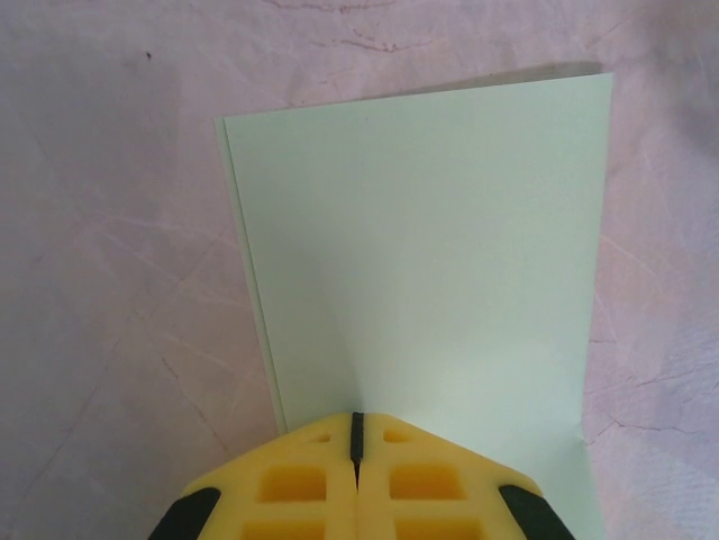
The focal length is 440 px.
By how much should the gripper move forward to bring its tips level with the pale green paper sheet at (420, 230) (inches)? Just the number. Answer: 0.6
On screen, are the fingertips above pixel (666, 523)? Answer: yes
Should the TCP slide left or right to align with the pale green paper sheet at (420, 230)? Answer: right
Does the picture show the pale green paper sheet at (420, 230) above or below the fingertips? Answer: above
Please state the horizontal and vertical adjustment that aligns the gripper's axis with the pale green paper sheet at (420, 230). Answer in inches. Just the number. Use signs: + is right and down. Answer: (0.5, -1.6)
